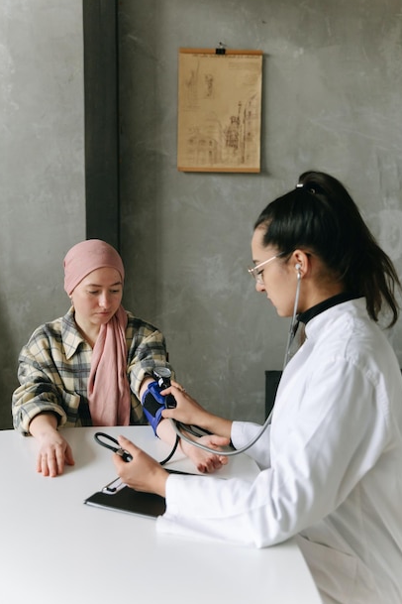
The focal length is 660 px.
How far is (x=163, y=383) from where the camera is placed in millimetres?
1818

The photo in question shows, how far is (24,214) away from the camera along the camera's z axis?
271cm

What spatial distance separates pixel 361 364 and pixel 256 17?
8.27ft

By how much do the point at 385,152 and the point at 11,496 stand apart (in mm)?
2657

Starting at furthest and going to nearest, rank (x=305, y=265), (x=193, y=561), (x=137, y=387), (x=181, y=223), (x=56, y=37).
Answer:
1. (x=181, y=223)
2. (x=56, y=37)
3. (x=137, y=387)
4. (x=305, y=265)
5. (x=193, y=561)

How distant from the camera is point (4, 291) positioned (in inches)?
108

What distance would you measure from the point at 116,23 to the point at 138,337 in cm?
172

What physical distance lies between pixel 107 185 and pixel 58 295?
0.60m

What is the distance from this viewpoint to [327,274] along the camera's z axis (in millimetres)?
1299

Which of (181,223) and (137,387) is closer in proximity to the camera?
(137,387)

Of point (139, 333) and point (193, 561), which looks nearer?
point (193, 561)

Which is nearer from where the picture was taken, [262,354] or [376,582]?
[376,582]

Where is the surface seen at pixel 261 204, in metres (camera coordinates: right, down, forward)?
(0.31, -0.49, 3.32)

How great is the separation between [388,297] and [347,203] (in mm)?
202

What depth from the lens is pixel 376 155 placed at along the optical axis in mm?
3325

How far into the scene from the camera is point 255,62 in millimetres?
3195

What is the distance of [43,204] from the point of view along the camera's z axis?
2.72 meters

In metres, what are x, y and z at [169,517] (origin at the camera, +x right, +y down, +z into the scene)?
(-0.06, 0.38, 1.17)

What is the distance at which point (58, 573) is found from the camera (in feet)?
3.35

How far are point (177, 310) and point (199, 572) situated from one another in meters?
2.37

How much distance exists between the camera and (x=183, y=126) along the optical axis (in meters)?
3.22

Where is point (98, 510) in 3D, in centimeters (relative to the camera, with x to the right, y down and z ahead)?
(-19, 39, 125)

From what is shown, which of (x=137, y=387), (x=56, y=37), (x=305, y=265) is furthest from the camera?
(x=56, y=37)
